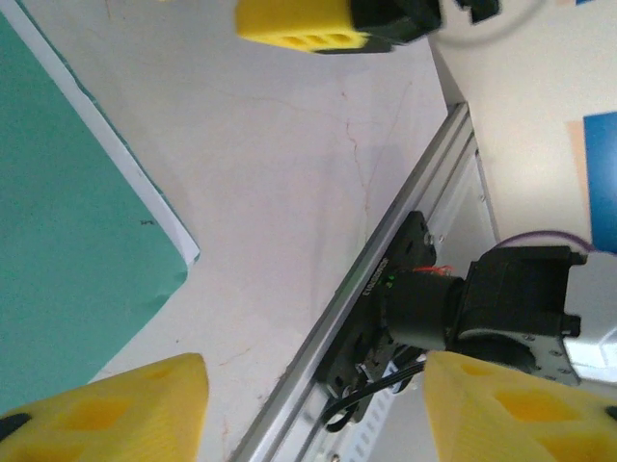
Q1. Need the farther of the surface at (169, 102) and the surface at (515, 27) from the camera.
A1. The surface at (515, 27)

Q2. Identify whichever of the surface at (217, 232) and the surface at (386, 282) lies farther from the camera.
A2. The surface at (386, 282)

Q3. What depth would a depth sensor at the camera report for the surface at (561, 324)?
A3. Around 21.2 centimeters

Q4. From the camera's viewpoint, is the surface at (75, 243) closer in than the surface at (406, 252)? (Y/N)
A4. Y

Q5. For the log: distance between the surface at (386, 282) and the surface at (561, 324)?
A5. Around 13.3 centimeters

